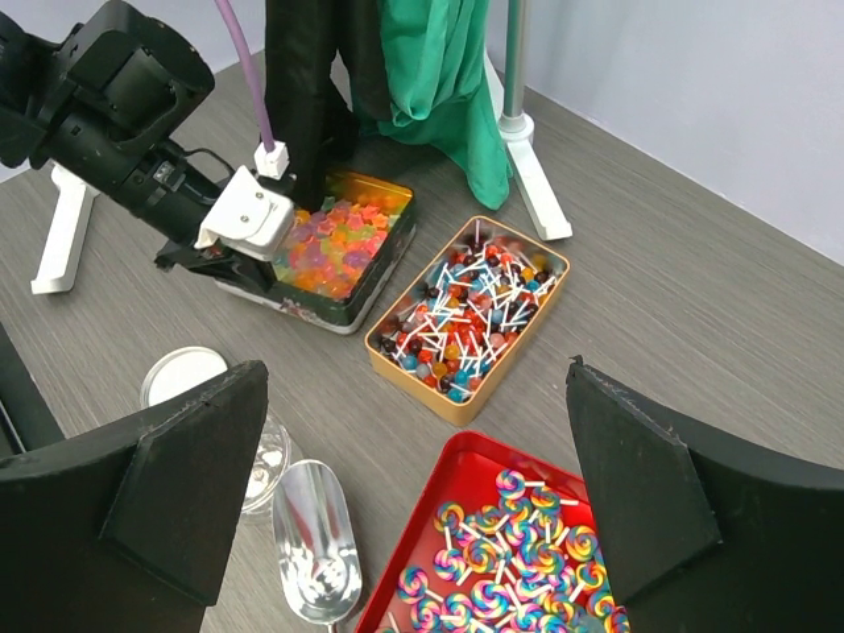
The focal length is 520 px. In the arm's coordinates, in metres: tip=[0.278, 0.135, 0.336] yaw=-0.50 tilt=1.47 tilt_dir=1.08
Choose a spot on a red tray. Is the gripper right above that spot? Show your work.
Red tray: at (462, 446)
Going straight down, the gripper lands at: (428, 558)
Error right in the picture ≈ 0.029 m
Error up in the picture ≈ 0.084 m
Picture right, in the arm's axes = (cos(yaw), sin(yaw)) = (cos(-0.50), sin(-0.50)) = (0.878, -0.479)
Picture up, in the arm's axes = (-sin(yaw), cos(yaw)) = (0.479, 0.878)
Move = error right × picture right + error up × picture up = 0.029 × (0.878, -0.479) + 0.084 × (0.479, 0.878) = (0.066, 0.060) m
New position = tip + move = (0.278, 0.135) + (0.066, 0.060) = (0.344, 0.195) m
Length of the move = √(0.066² + 0.060²) = 0.089 m
Lined up (within 0.02 m)? 0.089 ≥ 0.02, so no
